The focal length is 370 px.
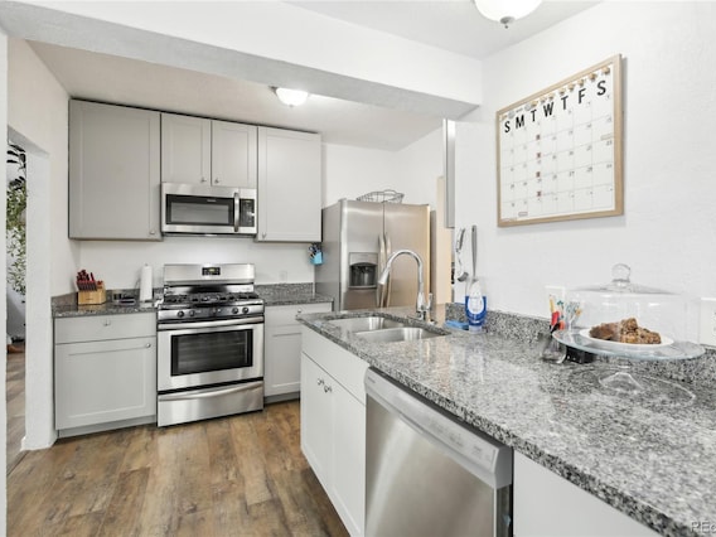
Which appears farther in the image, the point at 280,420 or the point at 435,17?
the point at 280,420

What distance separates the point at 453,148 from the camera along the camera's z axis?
2.08m

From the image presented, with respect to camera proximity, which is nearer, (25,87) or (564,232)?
(564,232)

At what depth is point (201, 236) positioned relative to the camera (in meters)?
3.39

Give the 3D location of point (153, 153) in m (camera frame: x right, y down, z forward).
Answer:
(-1.64, -0.92, 3.03)

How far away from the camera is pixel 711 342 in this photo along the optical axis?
1.04 meters

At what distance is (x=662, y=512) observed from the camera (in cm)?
50

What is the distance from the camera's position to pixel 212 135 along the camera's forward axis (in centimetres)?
321

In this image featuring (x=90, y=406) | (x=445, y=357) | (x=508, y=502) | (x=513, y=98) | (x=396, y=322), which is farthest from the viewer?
(x=90, y=406)

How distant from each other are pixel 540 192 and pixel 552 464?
3.87 feet

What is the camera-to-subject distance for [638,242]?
48.3 inches

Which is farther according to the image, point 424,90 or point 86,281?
point 86,281

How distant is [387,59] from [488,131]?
1.95 ft

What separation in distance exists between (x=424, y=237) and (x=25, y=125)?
2.91 metres

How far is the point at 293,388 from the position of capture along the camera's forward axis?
3.24 m

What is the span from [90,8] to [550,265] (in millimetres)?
1897

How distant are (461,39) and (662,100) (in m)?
0.88

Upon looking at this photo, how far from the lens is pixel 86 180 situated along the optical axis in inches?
113

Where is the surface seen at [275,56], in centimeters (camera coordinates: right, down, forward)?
(-32, -83, 148)

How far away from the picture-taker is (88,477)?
216 centimetres

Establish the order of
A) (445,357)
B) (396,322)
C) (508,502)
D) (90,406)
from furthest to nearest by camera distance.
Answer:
(90,406)
(396,322)
(445,357)
(508,502)

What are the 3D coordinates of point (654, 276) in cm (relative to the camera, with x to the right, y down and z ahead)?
(96, 3, 118)

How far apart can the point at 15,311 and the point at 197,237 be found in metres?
4.12
